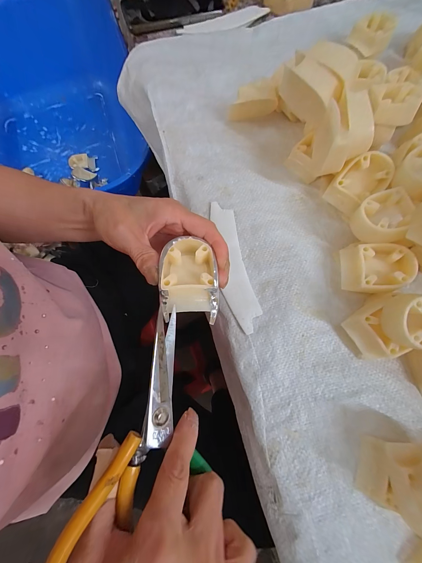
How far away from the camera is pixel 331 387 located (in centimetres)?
22.5

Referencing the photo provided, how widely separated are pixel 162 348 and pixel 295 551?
213mm

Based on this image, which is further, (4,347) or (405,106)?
(405,106)

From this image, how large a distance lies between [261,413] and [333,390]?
2.94 inches

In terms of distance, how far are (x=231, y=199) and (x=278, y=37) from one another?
321 mm

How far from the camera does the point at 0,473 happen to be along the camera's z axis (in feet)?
0.503

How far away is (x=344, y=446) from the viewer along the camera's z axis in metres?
0.211

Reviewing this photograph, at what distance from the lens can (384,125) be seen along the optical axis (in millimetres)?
261

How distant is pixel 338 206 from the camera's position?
273 mm

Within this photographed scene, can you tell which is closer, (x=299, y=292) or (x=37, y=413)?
(x=37, y=413)

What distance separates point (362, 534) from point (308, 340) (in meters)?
0.161

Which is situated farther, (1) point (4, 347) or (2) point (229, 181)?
(2) point (229, 181)

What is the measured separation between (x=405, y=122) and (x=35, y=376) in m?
0.462

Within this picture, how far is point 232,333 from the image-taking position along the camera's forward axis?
244 mm

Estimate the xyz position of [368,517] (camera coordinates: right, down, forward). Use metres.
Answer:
(0.136, 0.203, 0.195)

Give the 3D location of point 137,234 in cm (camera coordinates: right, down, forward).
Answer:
(-6.1, -3.9, 18.8)

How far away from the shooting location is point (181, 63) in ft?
1.098

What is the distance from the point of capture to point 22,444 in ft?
0.564

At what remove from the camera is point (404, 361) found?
0.759ft

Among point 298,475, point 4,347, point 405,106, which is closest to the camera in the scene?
point 4,347

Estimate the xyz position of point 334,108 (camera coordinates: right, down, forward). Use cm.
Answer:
(11.8, -16.5, 21.5)

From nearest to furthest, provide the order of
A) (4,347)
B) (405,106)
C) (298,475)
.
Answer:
(4,347) < (298,475) < (405,106)

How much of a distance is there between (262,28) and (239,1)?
7.6 cm
